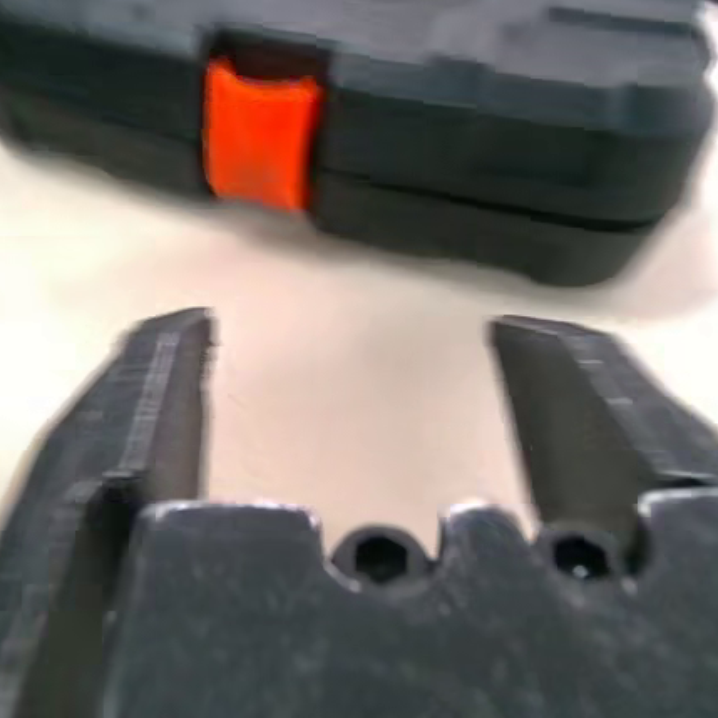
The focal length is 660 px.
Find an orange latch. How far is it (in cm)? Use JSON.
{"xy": [261, 134], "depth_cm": 18.2}
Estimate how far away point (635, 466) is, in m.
0.069
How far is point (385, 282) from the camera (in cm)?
19.0
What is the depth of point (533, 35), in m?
0.183
